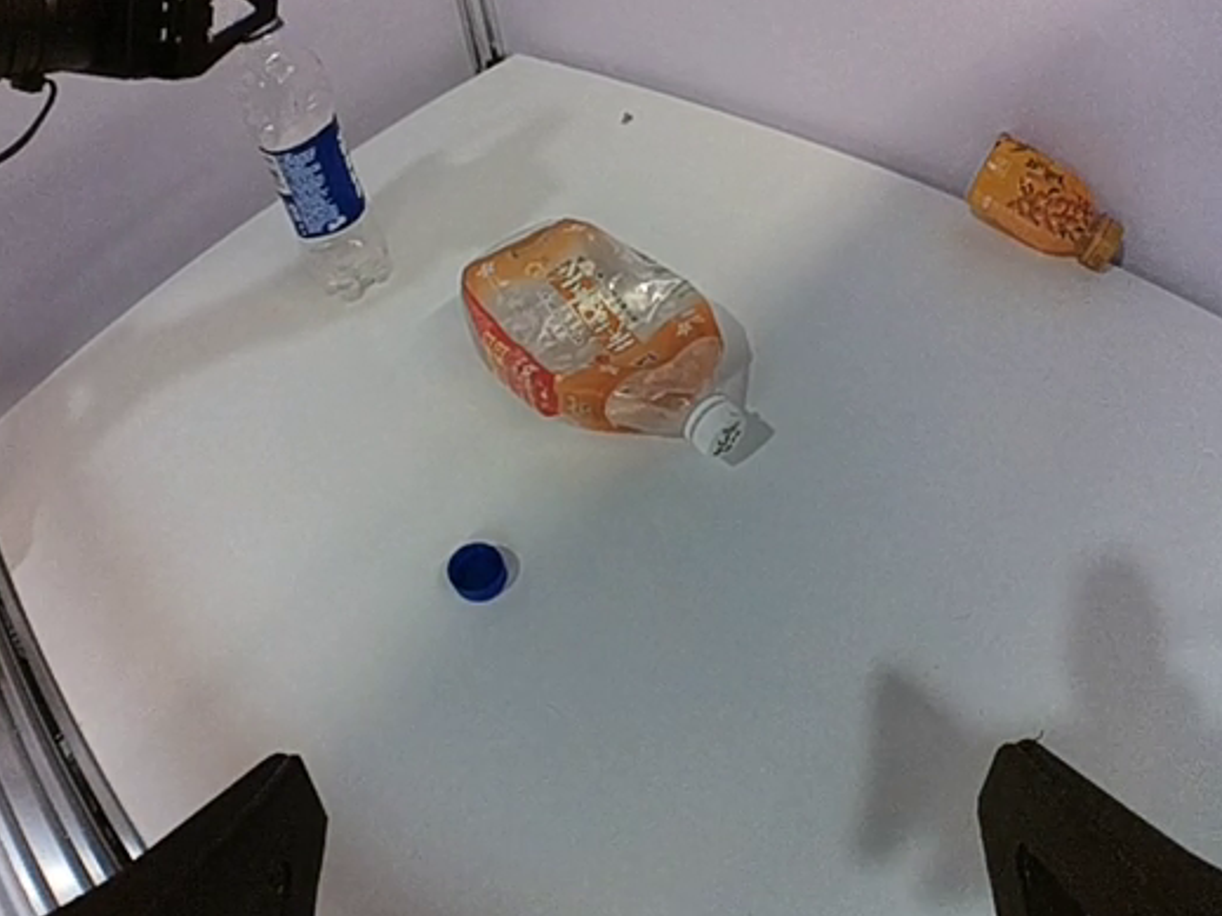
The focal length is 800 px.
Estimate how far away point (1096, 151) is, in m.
0.501
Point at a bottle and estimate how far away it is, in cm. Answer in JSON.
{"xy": [286, 85], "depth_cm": 45.5}
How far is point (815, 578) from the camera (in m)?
0.399
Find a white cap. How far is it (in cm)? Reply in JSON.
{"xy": [719, 422], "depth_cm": 41.9}
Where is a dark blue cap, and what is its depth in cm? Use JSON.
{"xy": [479, 568], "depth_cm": 41.7}
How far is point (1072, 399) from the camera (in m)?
0.454
